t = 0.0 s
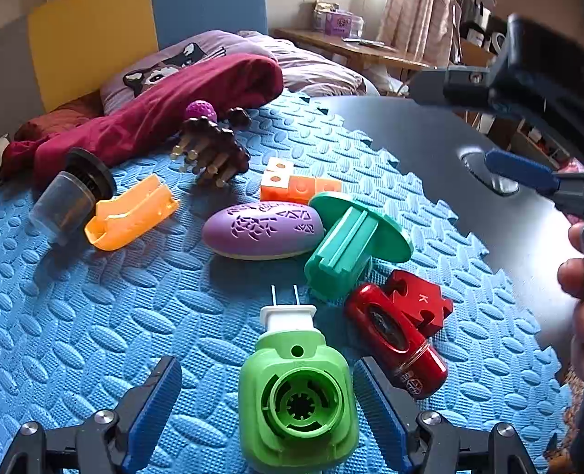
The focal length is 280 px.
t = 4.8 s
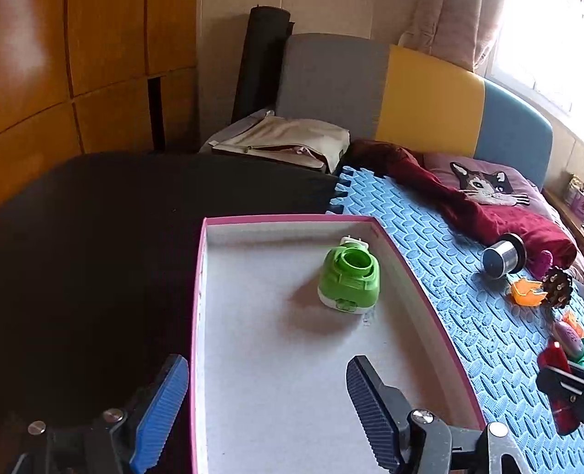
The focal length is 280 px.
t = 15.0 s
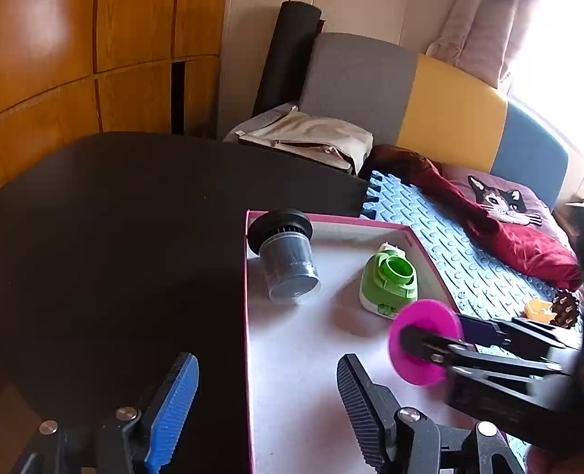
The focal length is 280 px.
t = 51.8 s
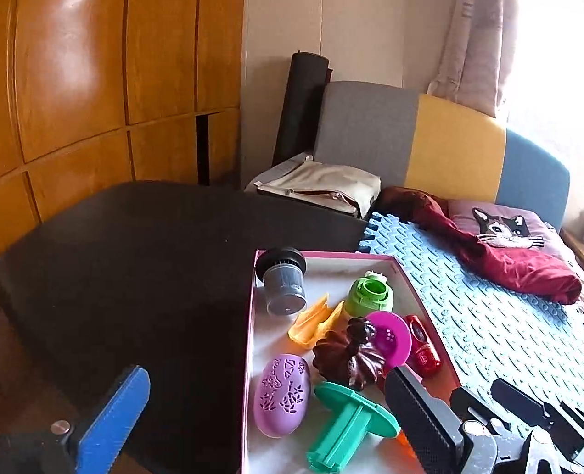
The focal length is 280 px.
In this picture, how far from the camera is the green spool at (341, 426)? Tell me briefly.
Close to 15.6 cm.
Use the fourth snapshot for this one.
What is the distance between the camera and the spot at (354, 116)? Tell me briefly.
The spot at (354, 116) sits about 103.2 cm away.
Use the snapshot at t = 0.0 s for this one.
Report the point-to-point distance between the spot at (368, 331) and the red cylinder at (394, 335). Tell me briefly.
My estimate is 1.4 cm.
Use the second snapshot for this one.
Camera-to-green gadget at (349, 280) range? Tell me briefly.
Approximately 21.6 cm.
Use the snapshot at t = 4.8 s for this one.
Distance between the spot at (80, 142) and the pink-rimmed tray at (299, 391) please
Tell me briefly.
Approximately 93.5 cm.
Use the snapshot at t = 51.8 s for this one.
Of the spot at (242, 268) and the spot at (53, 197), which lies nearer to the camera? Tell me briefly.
the spot at (242, 268)
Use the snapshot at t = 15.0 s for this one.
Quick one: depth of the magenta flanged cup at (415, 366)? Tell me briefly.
About 15.9 cm.
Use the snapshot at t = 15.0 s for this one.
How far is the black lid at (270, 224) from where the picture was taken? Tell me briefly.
Looks like 23.2 cm.
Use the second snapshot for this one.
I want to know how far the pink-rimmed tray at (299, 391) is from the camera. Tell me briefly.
Roughly 17.2 cm.
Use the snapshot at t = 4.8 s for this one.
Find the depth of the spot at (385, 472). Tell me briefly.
I'd say 12.7 cm.
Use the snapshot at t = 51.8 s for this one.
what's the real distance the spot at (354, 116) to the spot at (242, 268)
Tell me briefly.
Approximately 89.4 cm.
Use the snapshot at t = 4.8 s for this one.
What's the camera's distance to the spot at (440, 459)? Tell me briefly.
The depth is 4.8 cm.
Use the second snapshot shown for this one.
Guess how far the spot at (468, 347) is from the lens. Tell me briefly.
21.8 cm or so.
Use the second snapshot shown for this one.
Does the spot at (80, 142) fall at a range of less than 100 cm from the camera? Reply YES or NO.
YES
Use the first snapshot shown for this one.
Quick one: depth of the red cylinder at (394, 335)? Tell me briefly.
It's roughly 13.4 cm from the lens.
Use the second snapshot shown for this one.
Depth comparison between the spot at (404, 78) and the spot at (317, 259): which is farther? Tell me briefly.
the spot at (404, 78)
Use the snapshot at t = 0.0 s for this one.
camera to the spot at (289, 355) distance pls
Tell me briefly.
About 10.5 cm from the camera.
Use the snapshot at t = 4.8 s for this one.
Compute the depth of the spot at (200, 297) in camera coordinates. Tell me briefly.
Looks like 21.0 cm.
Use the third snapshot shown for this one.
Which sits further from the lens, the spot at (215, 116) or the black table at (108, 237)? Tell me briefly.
The spot at (215, 116) sits farther back.
